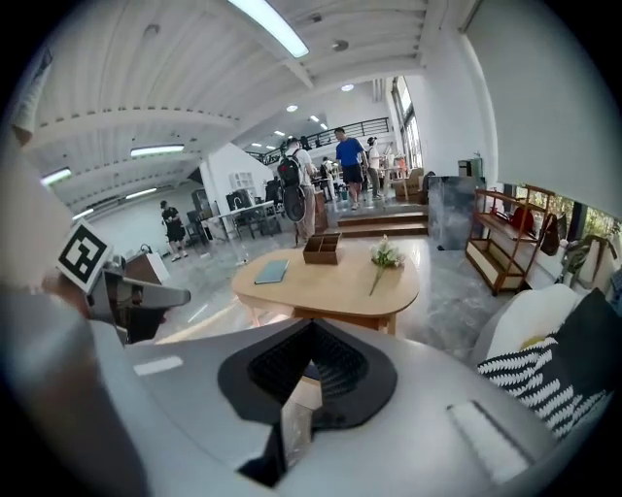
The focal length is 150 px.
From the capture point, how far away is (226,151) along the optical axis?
3.88m

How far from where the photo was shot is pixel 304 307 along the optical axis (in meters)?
0.51

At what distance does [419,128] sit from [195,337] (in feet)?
16.23

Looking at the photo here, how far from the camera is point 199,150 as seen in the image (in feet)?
10.17

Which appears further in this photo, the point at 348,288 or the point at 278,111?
the point at 278,111

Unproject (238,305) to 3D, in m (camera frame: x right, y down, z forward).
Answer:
(-0.696, 0.575, 1.239)

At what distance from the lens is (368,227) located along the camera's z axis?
2.24 metres

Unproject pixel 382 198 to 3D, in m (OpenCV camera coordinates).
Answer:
(1.726, -1.137, 3.297)

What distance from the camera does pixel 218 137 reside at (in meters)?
2.87

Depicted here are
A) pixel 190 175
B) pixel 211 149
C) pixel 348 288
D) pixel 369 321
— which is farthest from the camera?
pixel 190 175

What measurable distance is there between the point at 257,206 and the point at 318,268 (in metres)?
2.89

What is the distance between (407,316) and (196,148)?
208.22 inches

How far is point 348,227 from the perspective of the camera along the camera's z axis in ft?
8.14

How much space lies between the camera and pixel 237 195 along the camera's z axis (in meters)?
3.90

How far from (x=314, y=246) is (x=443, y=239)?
4.869 ft

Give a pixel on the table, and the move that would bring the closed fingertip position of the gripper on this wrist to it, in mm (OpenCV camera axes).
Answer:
[330,278], offset (91, 96, 531)

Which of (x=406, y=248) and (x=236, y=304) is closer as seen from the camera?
(x=236, y=304)

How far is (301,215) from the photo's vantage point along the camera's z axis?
6.367 feet
